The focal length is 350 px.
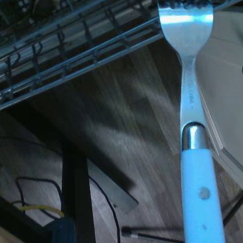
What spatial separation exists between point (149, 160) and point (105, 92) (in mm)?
319

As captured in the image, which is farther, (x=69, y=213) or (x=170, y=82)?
(x=170, y=82)

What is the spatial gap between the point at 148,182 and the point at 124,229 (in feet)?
0.756

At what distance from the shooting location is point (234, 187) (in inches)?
56.61

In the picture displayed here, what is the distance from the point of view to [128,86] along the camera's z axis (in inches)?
46.66

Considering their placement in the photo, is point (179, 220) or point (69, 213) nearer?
point (69, 213)

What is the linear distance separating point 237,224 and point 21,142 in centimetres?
96.6

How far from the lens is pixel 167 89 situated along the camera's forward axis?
47.72 inches

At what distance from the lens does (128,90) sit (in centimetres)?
119.1

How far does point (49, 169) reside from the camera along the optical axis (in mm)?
1243

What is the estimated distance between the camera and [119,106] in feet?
3.965

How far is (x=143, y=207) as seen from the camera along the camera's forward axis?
1.385 m

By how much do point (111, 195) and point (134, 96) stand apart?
0.389 meters

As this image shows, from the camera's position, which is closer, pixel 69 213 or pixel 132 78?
pixel 69 213

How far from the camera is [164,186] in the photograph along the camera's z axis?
1363mm

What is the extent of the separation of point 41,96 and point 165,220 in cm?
71.0

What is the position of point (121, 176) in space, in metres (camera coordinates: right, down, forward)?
(-0.001, 0.208, 1.318)

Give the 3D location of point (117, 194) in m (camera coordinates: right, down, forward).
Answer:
(-0.016, 0.274, 1.317)

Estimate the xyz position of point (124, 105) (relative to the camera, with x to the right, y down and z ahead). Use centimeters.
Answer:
(0.9, -5.8, 120.8)

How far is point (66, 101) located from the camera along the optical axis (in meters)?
1.174

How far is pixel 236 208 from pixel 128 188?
1.520 ft
